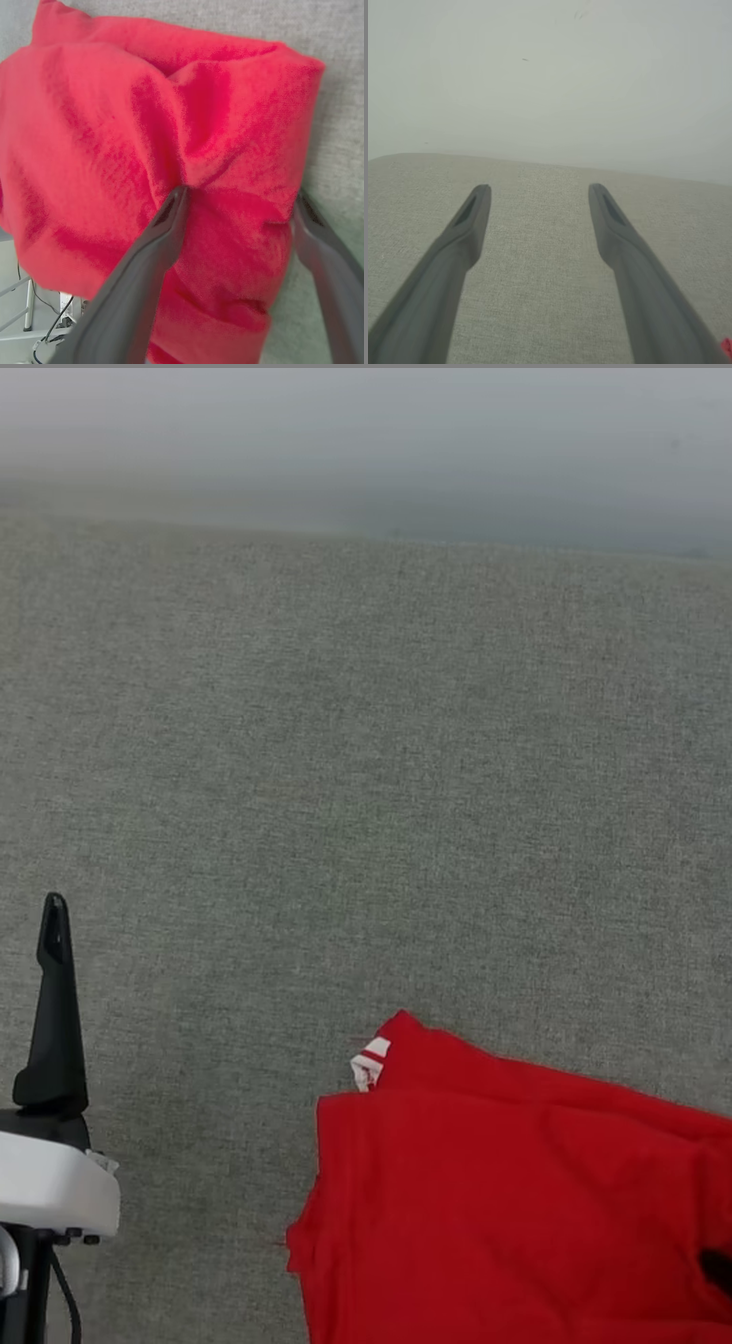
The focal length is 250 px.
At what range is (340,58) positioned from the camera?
0.074 m

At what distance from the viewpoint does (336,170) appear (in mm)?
79

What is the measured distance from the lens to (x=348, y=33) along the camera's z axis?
7.2cm

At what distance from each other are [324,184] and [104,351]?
8.1 centimetres

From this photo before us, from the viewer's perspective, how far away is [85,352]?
58mm

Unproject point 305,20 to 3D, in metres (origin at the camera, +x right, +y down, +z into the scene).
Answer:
(0.044, -0.059, 0.082)

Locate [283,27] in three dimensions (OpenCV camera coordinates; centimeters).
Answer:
(3.8, -6.0, 8.8)

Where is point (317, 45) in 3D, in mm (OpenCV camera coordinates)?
(47, -49, 80)

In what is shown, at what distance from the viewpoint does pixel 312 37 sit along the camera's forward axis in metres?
0.081

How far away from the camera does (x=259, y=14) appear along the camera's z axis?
0.094m

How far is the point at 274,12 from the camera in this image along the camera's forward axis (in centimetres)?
9.0

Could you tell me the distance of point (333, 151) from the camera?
0.079 metres

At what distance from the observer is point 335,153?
0.078 metres
